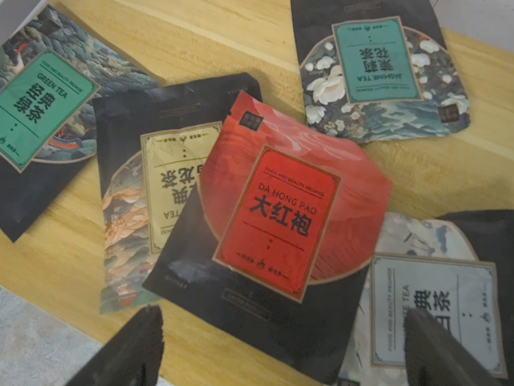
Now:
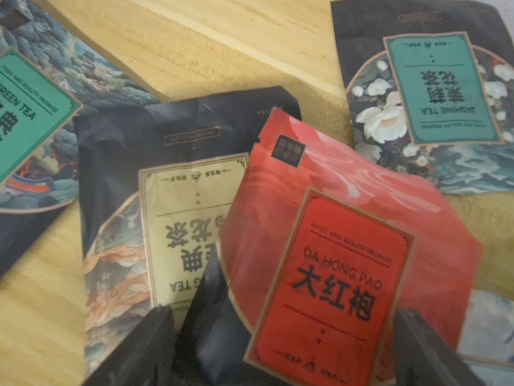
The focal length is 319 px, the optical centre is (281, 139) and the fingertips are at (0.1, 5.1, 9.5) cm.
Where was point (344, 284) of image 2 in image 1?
[287, 209]
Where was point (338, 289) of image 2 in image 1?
[283, 212]
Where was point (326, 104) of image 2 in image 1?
[285, 78]
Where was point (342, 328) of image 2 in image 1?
[286, 239]
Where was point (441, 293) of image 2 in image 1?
[360, 217]
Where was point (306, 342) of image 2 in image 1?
[258, 248]
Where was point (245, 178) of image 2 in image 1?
[219, 139]
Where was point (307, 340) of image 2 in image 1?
[259, 246]
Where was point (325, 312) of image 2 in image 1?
[274, 227]
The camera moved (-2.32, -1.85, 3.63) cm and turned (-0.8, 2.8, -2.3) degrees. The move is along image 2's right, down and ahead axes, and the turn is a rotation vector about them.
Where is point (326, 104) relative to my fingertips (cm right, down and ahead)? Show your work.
In image 1: (285, 78)
Lens distortion: small
Corrected for the turn = (285, 78) rotated by (0.8, -2.8, 2.3) degrees = (272, 73)
Parallax in x = 272 − 326 = -54 px
Pixels from centre = 272 − 281 = -9 px
Depth = (focal length × move right − pixels from centre × move ahead) / parallax = (319 × (-2.32) − (-9) × 3.63) / (-54) = (-740.08 − (-32.67)) / (-54) = -707.41 / (-54) = 13.1 cm
Right of the camera = (x − centre x) × depth / focal length = (326 − 281) × 13.1 / 319 = 1.8 cm
Down from the camera = (y − centre y) × depth / focal length = (104 − 139) × 13.1 / 319 = -1.4 cm
Offset = (right, down, depth) − fingertips = (1.8, -1.4, 13.1) − (0.1, 5.1, 9.5) = (1.7, -6.5, 3.6) cm
Is that point where the fingertips would close? no
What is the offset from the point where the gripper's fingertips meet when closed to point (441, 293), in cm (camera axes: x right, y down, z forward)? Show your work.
In image 1: (360, 217)
Lens distortion: small
Corrected for the turn = (360, 217) rotated by (0.8, -2.8, 2.3) degrees = (340, 214)
Parallax in x = 340 − 441 = -101 px
Pixels from centre = 340 − 281 = 59 px
Depth = (focal length × move right − pixels from centre × move ahead) / parallax = (319 × (-2.32) − 59 × 3.63) / (-101) = (-740.08 − 214.17) / (-101) = -954.25 / (-101) = 9.4 cm
Right of the camera ≈ 4.8 cm
Down from the camera ≈ 4.2 cm
Offset = (right, down, depth) − fingertips = (4.8, 4.2, 9.4) − (0.1, 5.1, 9.5) = (4.7, -0.9, -0.1) cm
Is that point where the fingertips would close? maybe
